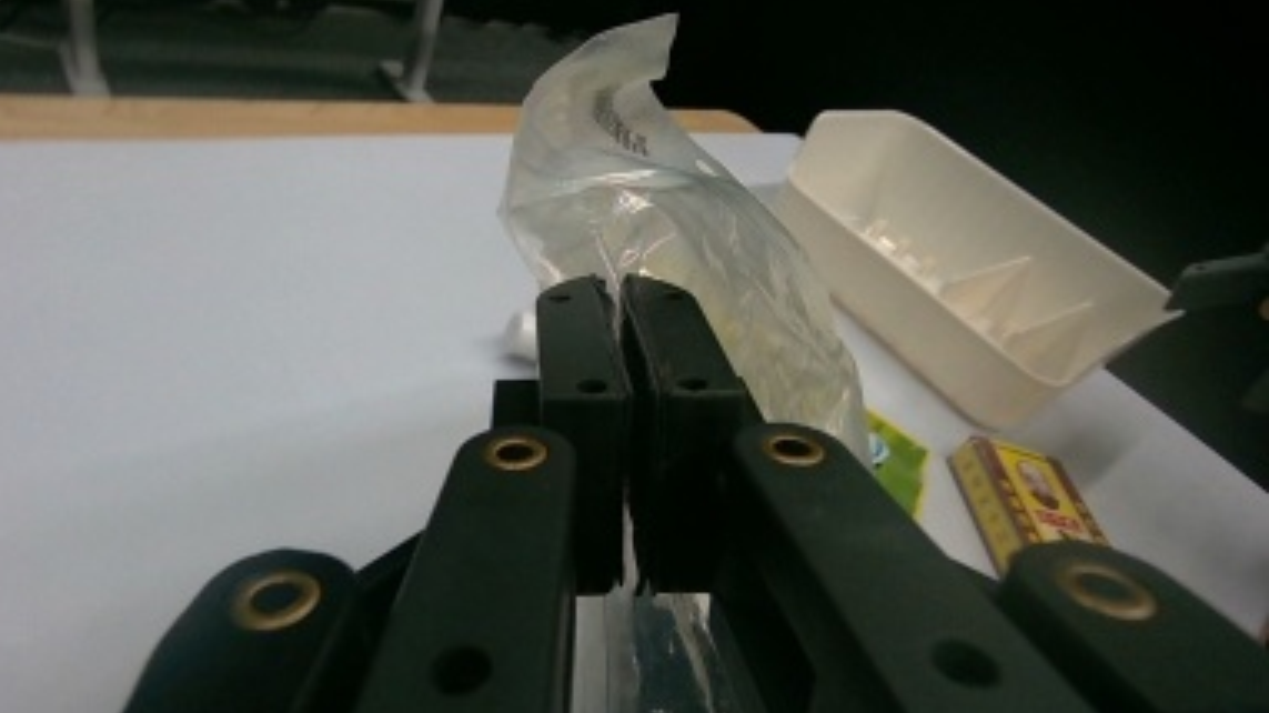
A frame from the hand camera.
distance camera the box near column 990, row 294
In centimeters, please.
That's 51.5 centimeters.
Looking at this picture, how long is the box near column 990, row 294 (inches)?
That's around 9.3 inches.
